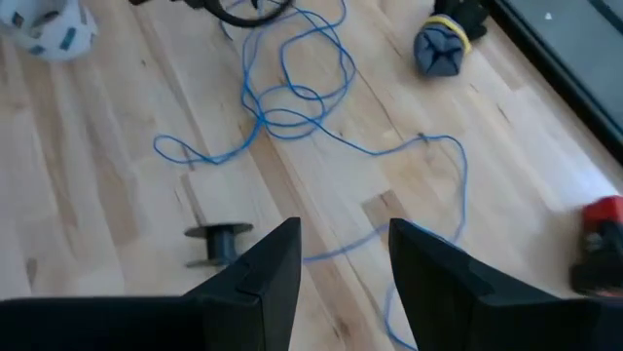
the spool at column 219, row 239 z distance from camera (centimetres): 29
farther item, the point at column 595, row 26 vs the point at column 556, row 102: point at column 595, row 26
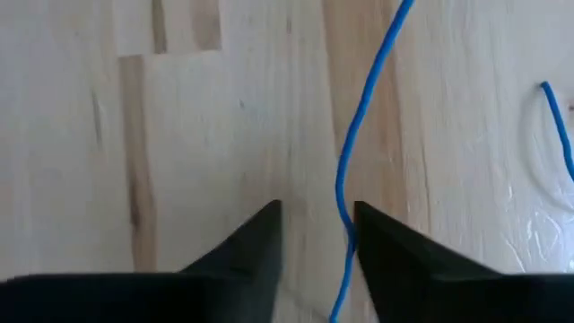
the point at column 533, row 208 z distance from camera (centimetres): 13
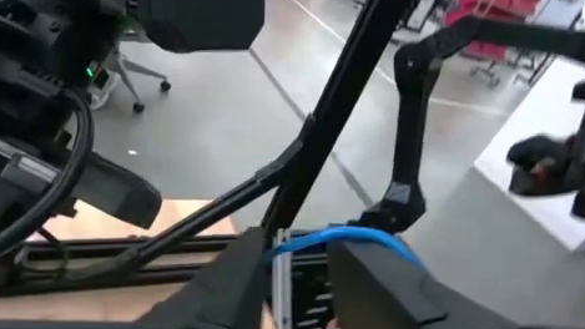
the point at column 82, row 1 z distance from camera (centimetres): 18
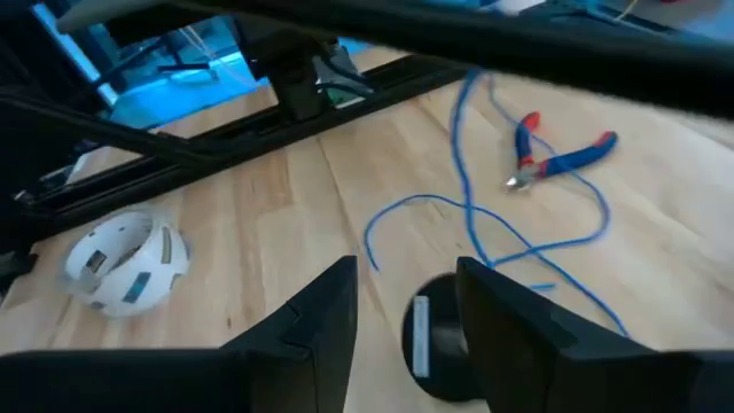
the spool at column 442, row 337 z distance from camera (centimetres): 24
